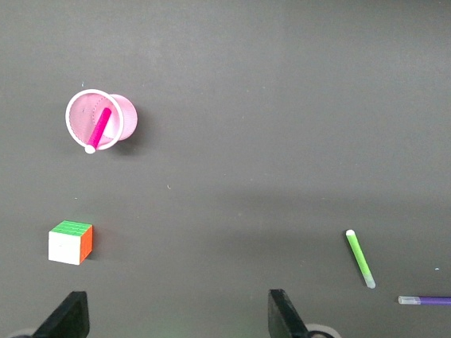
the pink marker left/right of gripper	left
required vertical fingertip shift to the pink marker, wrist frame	up: 4.2 inches
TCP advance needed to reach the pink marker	12.1 inches
